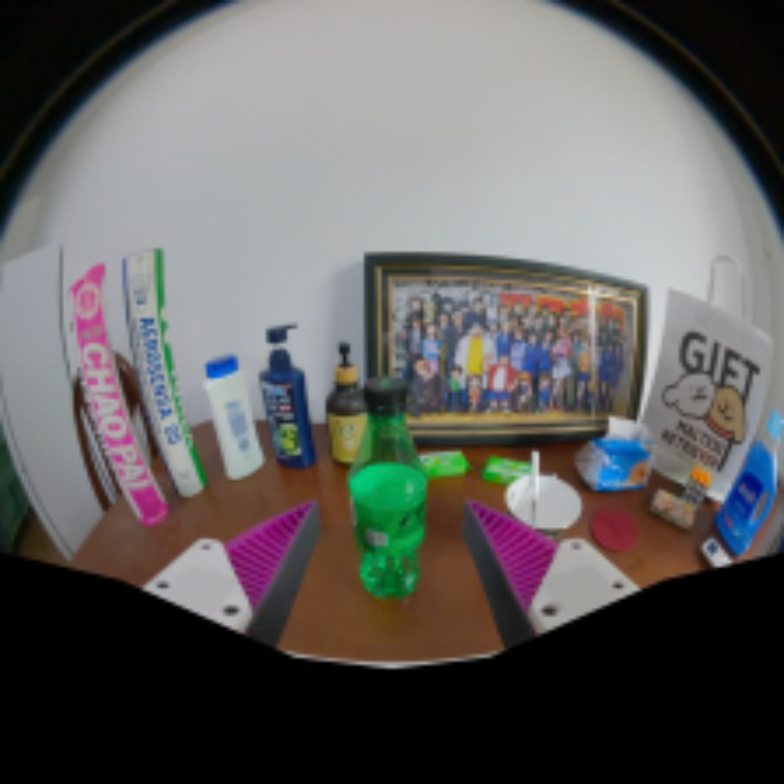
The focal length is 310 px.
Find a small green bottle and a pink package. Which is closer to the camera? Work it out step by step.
Small green bottle: pixel (386, 481), depth ≈ 21.9 cm
Pink package: pixel (141, 495), depth ≈ 32.1 cm
Depths: 21.9 < 32.1
Closer to the camera: small green bottle
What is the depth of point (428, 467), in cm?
48.7
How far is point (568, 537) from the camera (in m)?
0.340
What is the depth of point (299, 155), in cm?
46.5
